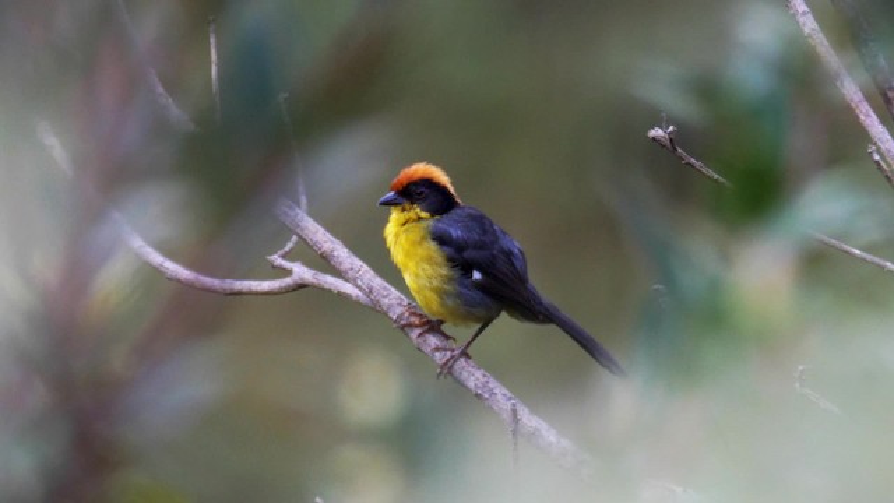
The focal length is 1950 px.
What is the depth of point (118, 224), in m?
0.582
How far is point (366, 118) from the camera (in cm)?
59.4
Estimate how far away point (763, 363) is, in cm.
56.8
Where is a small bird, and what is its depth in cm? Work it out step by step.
Location: (465, 263)
Edge pixels: (387, 193), (622, 375)
Span in pixels = √((622 - 387)² + (375 - 193)²) = 297 px
Physical span ≈ 18.0 cm
Distance = focal length · physical span / span in pixels = 1950 · 18.0 / 297 = 118.2 cm
